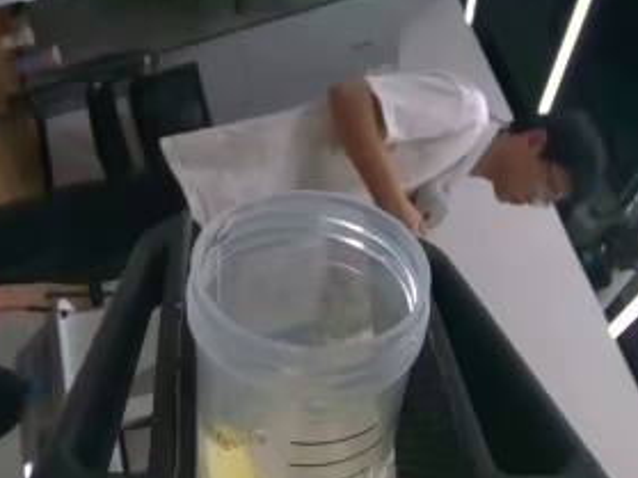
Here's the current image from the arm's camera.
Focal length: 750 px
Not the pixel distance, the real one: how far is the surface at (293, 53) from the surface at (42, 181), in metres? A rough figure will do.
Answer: The distance is about 1.26 metres.
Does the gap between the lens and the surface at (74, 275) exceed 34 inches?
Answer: Yes.
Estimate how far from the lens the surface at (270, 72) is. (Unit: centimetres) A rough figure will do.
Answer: Roughly 347 centimetres from the viewpoint.
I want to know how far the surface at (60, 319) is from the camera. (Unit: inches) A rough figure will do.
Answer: Looks like 76 inches.
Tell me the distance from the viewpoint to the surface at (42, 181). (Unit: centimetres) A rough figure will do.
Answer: Close to 313 centimetres.
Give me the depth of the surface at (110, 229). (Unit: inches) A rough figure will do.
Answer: 59 inches.
